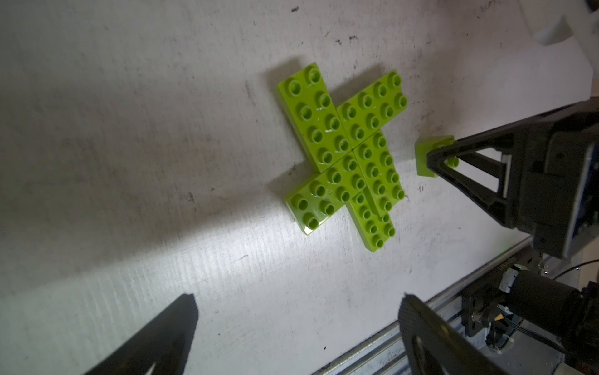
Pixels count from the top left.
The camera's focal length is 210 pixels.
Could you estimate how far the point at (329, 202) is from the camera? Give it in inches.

6.2 inches.

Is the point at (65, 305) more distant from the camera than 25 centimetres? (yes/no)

No.

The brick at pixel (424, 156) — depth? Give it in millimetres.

202 millimetres.

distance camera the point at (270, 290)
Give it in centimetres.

17.0 centimetres.

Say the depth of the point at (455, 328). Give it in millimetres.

286 millimetres.

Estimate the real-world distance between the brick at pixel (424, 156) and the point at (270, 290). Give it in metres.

0.183 metres.

